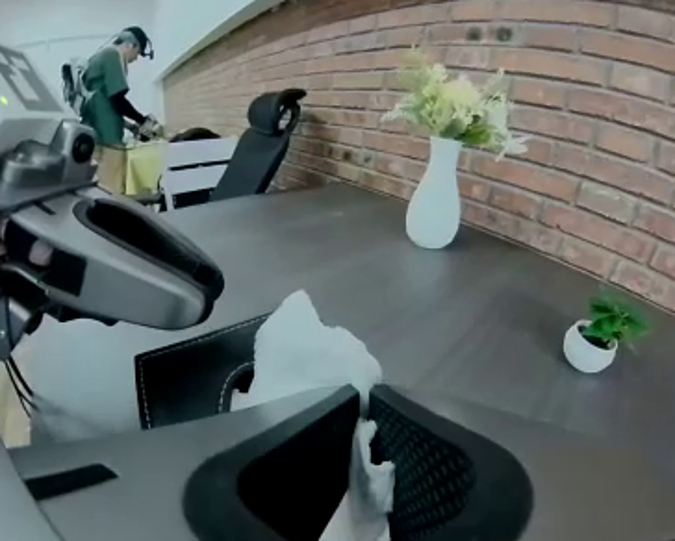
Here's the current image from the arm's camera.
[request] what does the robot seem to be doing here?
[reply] it seems to be pulling a tissue out of a black holder on the table.
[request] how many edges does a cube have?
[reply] twelve edges
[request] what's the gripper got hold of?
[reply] a crumpled white tissue
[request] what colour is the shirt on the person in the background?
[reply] their shirt is green.
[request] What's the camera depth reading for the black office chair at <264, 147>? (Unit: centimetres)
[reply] 83.3 cm from the camera.
